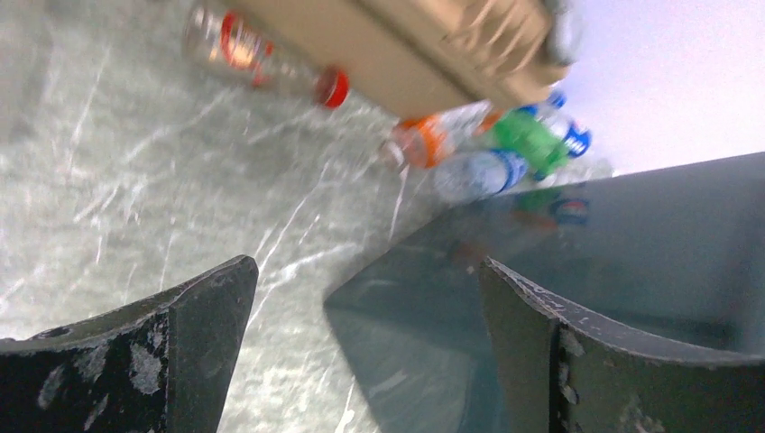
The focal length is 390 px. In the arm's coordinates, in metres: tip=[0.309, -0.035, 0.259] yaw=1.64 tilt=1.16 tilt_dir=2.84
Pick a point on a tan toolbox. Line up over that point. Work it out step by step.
Tan toolbox: at (426, 76)
Where the gripper would land: (194, 265)
Offset right in the picture: about 0.161 m
Offset up in the picture: about 0.181 m
Picture right, in the arm's axes = (cos(yaw), sin(yaw)) = (cos(1.64), sin(1.64)) = (-0.069, 0.998)
Picture up, in the arm's axes = (-sin(yaw), cos(yaw)) = (-0.998, -0.069)
Move = offset right * picture right + offset up * picture up = 0.161 * (-0.069, 0.998) + 0.181 * (-0.998, -0.069) = (-0.192, 0.148) m
Target = tip + move = (0.309, -0.035) + (-0.192, 0.148) = (0.117, 0.113) m
Length of the move = sqrt((-0.192)^2 + 0.148^2) = 0.242 m
Lined up before moving (within 0.02 m)? 0.242 >= 0.02, so no
